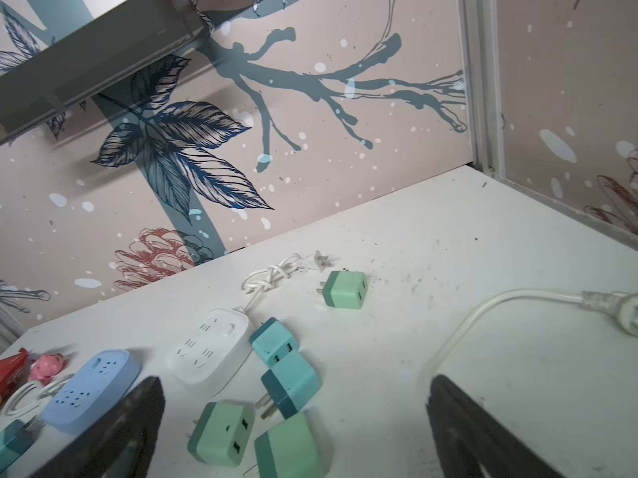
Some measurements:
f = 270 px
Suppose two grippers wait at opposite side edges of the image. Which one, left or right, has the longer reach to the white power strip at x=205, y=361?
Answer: right
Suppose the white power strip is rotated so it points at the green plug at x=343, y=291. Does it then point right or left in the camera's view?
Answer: right
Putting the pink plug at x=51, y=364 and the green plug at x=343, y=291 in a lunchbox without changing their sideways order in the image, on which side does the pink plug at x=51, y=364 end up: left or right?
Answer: left
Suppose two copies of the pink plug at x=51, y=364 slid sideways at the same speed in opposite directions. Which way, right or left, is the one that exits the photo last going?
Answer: right
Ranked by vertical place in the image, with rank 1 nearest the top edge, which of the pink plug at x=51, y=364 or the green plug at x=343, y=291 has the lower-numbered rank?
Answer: the green plug
